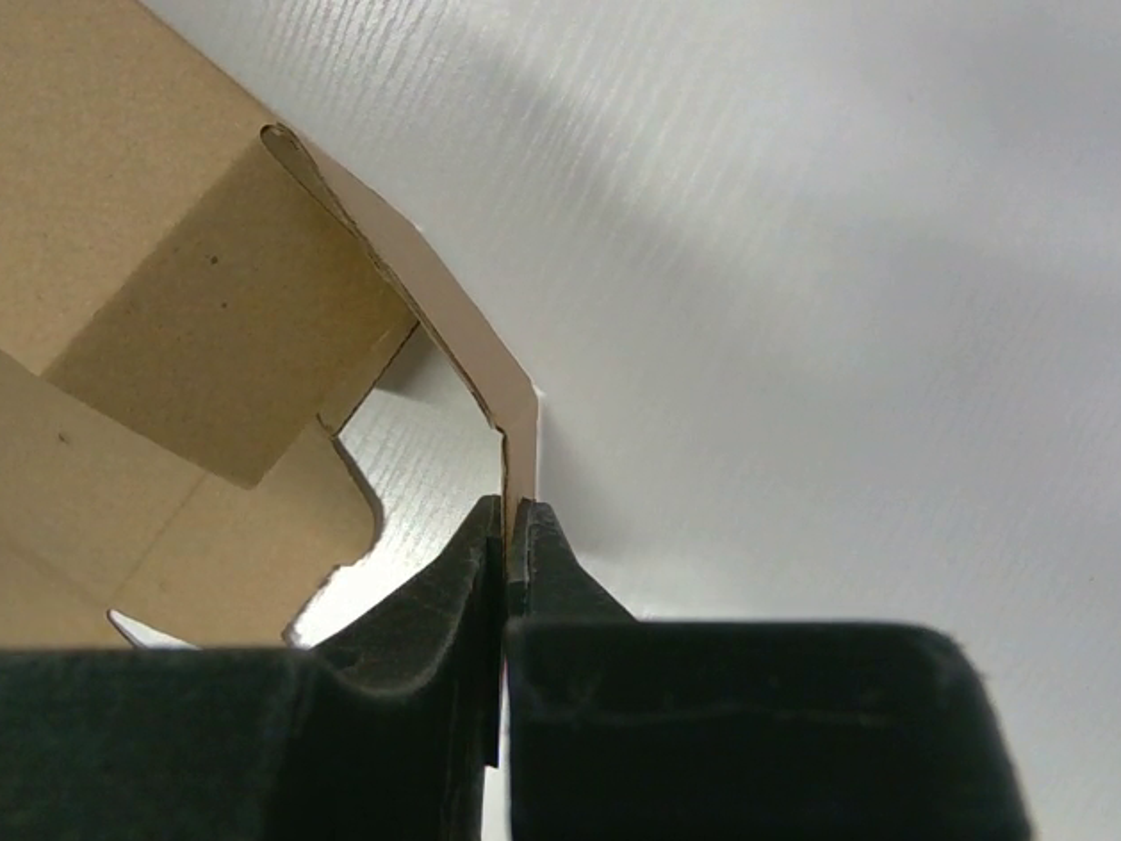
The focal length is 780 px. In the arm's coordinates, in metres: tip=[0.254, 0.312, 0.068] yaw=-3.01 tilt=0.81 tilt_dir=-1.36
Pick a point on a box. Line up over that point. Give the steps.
Box: pixel (100, 277)
Where the gripper would land: (544, 481)
Error right in the picture ≈ -0.057 m
Error up in the picture ≈ 0.043 m
Picture right, in the arm's axes = (cos(yaw), sin(yaw)) = (cos(-3.01), sin(-3.01)) = (-0.991, -0.131)
Picture up, in the arm's axes = (-sin(yaw), cos(yaw)) = (0.131, -0.991)
Move = error right × picture right + error up × picture up = -0.057 × (-0.991, -0.131) + 0.043 × (0.131, -0.991) = (0.062, -0.035) m
Target = tip + move = (0.254, 0.312) + (0.062, -0.035) = (0.316, 0.277) m
Length of the move = √(0.062² + (-0.035)²) = 0.071 m
Lined up already (within 0.02 m)? 0.071 ≥ 0.02, so no
